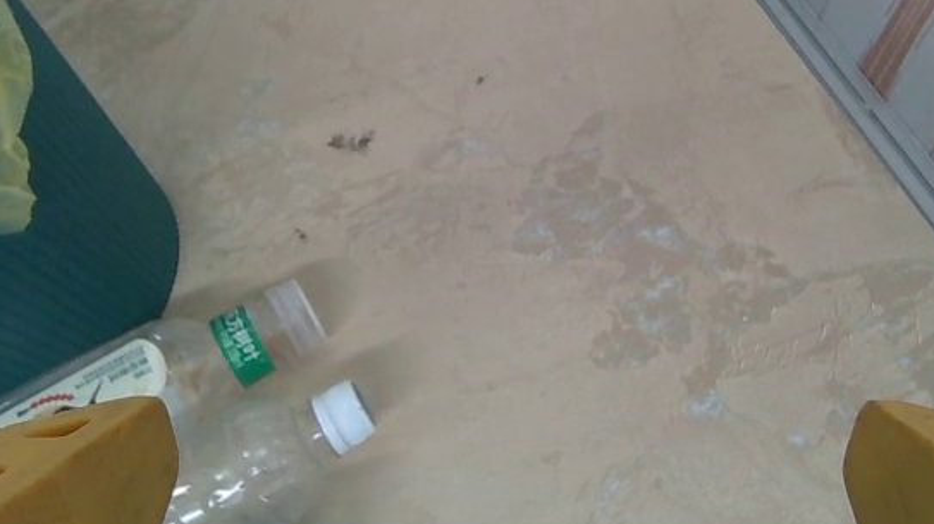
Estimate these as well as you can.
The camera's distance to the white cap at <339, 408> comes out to 32.1 centimeters.
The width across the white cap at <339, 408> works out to 2.3 centimeters.
